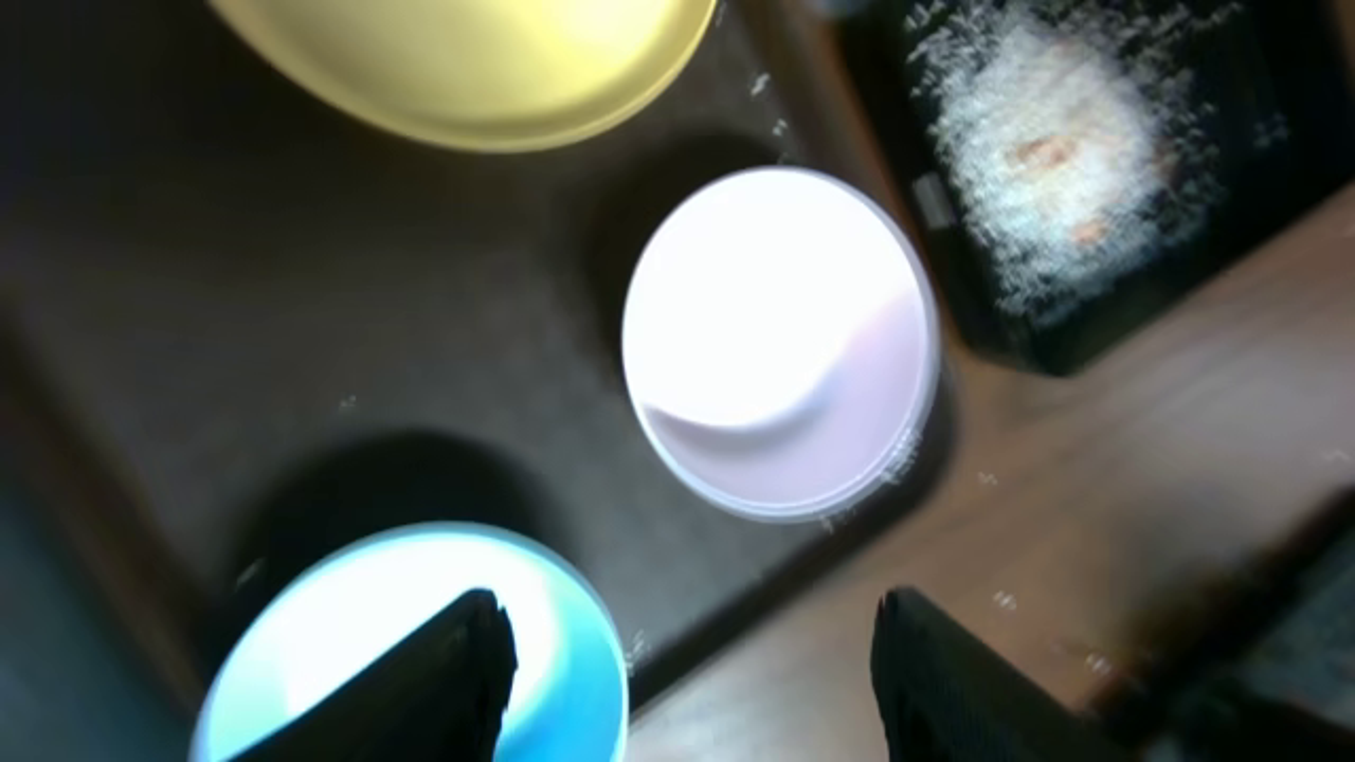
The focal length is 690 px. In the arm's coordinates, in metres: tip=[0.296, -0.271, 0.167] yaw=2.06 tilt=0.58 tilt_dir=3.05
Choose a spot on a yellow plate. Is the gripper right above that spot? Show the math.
Yellow plate: pixel (488, 75)
Spot straight below the gripper: (522, 481)
Error right in the image ≈ -0.015 m
Error up in the image ≈ 0.146 m
Image right, in the arm's axes = (cos(yaw), sin(yaw)) = (cos(2.06), sin(2.06)) = (-0.470, 0.883)
Image up, in the arm's axes = (-sin(yaw), cos(yaw)) = (-0.883, -0.470)
Move = error right × image right + error up × image up = -0.015 × (-0.470, 0.883) + 0.146 × (-0.883, -0.470) = (-0.122, -0.082) m
New position = tip + move = (0.296, -0.271) + (-0.122, -0.082) = (0.174, -0.353) m
Length of the move = √((-0.122)² + (-0.082)²) = 0.147 m
Lined up (within 0.02 m)? 0.147 ≥ 0.02, so no
